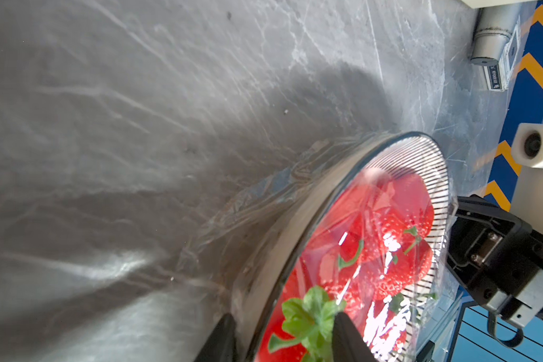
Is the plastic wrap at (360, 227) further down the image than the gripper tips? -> No.
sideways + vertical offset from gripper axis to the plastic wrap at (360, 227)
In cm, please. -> The in-plane displacement between the gripper axis and the plastic wrap amounts to 3.4cm right and 1.3cm up.
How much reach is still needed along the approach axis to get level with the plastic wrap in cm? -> In the gripper's forward direction, the gap from the tips to the plastic wrap measures 3.8cm.
